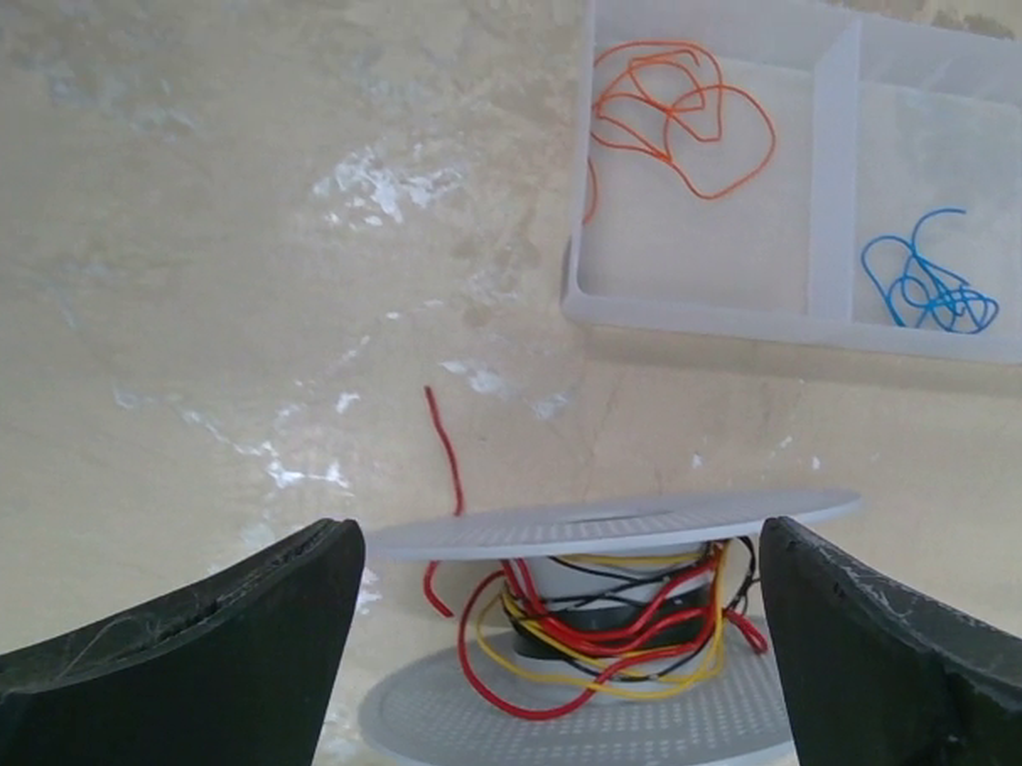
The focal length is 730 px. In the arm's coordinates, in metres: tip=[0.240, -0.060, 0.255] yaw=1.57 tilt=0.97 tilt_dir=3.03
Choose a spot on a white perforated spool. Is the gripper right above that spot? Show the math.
White perforated spool: pixel (707, 733)
Where the gripper would land: (533, 525)
Offset right in the image ≈ 0.051 m
Offset up in the image ≈ -0.060 m
Image right, in the arm's axes = (cos(yaw), sin(yaw)) = (cos(1.57), sin(1.57)) = (0.001, 1.000)
Image up, in the arm's axes = (-sin(yaw), cos(yaw)) = (-1.000, 0.001)
Move = offset right · image right + offset up · image up = 0.051 · (0.001, 1.000) + (-0.060) · (-1.000, 0.001) = (0.060, 0.051) m
Target = tip + move = (0.240, -0.060) + (0.060, 0.051) = (0.300, -0.009) m
Distance to move = √(0.060² + 0.051²) = 0.079 m
Lined up (within 0.02 m)? 0.079 ≥ 0.02, so no
